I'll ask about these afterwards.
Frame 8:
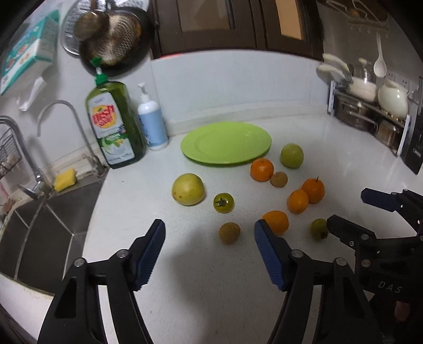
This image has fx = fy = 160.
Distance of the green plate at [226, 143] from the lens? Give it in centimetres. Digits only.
39.7
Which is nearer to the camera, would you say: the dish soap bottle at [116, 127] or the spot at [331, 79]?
dish soap bottle at [116, 127]
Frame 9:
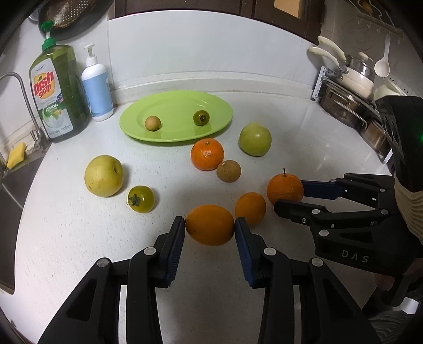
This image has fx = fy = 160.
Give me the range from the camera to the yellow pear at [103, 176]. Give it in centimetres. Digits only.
14.7
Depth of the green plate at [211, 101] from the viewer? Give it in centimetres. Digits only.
33.0
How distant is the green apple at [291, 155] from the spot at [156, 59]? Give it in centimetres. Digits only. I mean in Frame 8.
42.9
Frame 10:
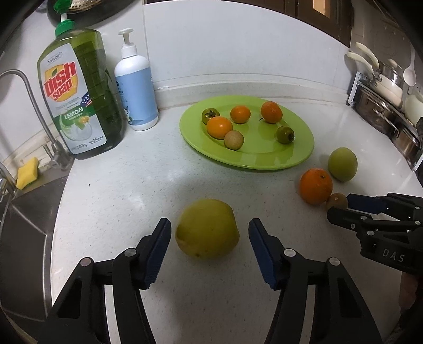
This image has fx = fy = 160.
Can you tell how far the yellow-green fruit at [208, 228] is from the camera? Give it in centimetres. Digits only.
10.5
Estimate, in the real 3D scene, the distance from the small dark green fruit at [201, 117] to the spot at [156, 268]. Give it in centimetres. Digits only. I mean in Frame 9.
24.0
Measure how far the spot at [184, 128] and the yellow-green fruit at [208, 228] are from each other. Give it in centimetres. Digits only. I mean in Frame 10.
17.0
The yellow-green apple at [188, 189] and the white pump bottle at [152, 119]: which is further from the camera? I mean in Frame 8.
white pump bottle
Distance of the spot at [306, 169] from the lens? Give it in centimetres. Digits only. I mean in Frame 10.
20.0
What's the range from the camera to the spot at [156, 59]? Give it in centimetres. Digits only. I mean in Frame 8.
34.8
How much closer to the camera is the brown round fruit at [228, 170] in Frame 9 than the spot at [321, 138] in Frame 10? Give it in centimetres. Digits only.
6.7
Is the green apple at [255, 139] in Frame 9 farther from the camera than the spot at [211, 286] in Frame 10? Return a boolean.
True
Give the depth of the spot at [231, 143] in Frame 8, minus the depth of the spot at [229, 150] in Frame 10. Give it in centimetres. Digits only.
18.9
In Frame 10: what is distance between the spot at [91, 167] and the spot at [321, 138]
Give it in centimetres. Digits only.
41.4
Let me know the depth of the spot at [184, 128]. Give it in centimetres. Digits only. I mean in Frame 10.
23.0
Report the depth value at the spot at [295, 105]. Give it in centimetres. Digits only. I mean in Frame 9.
43.8
